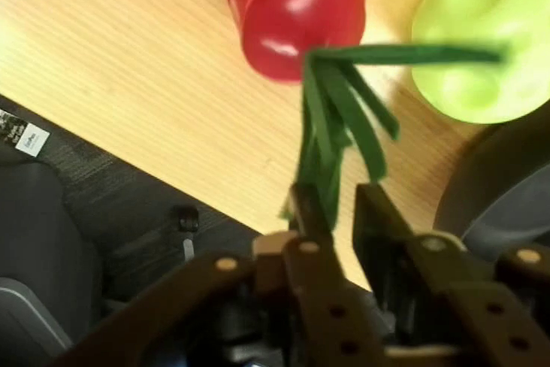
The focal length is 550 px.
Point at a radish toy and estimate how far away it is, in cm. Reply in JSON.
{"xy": [300, 17], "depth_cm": 18.9}
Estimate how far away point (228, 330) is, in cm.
12.0
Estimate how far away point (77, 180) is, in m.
1.34
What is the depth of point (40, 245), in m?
1.13
